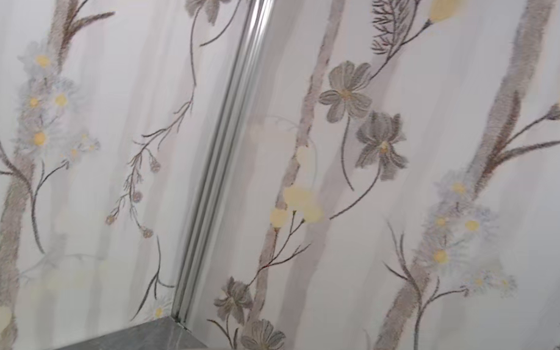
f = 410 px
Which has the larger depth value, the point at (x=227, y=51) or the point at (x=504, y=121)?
point at (x=227, y=51)

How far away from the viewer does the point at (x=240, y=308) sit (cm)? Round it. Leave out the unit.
81

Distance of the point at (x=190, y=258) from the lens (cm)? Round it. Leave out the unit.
84

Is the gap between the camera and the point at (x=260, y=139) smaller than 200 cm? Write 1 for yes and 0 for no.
1

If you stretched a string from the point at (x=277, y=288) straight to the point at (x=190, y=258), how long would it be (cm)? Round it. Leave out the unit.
20

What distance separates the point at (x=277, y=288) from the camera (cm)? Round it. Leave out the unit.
78

